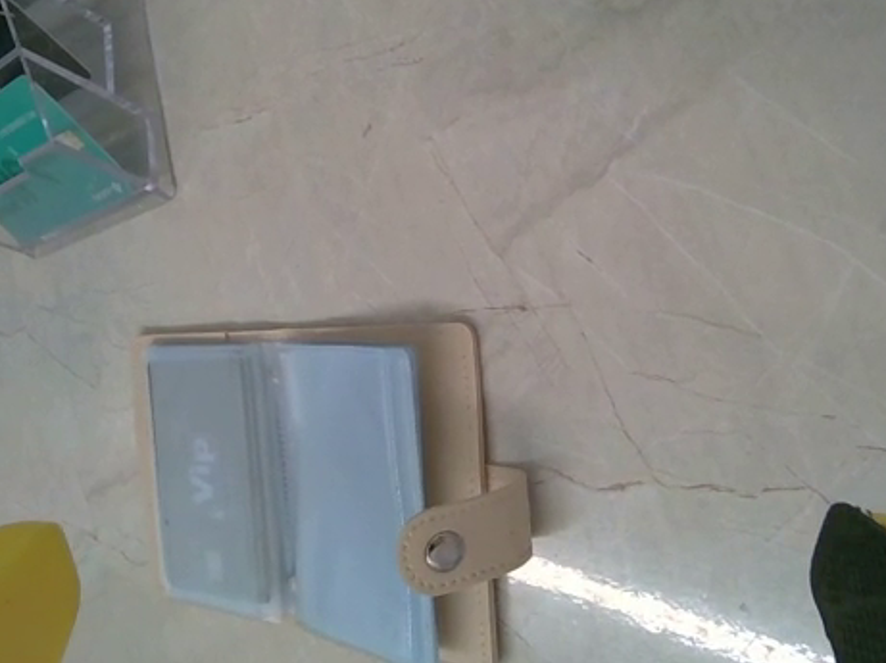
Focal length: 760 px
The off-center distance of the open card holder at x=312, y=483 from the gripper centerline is 4 centimetres left.
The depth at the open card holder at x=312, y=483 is 24 centimetres.
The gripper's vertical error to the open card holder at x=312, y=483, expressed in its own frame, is 10 centimetres down.
